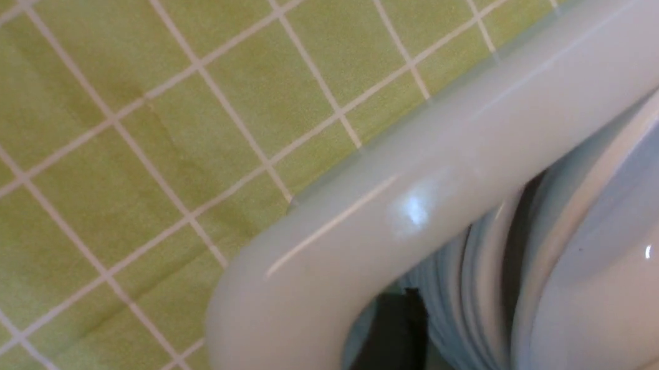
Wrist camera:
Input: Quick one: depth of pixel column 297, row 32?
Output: 22.9 centimetres, roughly.
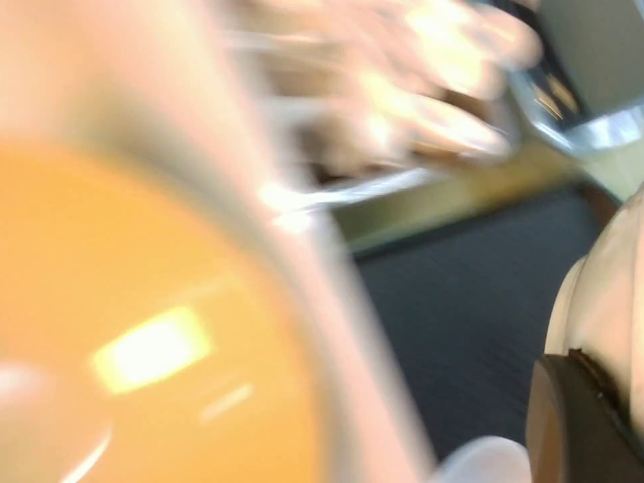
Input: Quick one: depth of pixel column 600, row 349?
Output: 10.2 centimetres, roughly.
